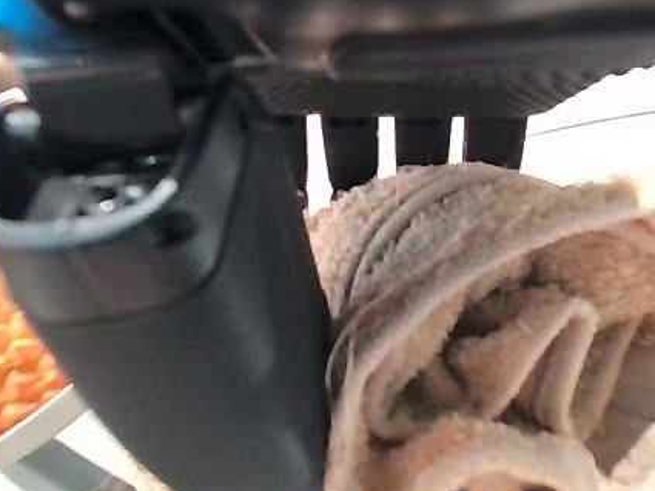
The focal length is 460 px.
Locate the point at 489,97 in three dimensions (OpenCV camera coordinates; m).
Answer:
(0.025, -0.023, 0.070)

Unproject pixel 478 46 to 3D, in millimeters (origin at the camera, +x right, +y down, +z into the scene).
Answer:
(17, -23, 52)

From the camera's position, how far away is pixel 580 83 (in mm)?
62

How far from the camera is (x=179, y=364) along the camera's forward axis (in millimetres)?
61

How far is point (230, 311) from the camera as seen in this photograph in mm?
59

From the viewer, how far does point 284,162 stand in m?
0.066

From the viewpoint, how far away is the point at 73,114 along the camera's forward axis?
0.055 m

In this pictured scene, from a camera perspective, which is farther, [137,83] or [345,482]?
[345,482]

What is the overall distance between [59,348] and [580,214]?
0.076m

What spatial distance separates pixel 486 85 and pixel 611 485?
0.074 metres

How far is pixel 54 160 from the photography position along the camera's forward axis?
0.059 m

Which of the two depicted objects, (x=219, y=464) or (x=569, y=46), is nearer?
(x=569, y=46)

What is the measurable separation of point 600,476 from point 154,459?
0.075 metres

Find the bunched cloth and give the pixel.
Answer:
(506, 354)

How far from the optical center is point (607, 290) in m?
0.082

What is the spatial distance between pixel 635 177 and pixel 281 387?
0.221 ft

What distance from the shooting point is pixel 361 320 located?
7.4cm
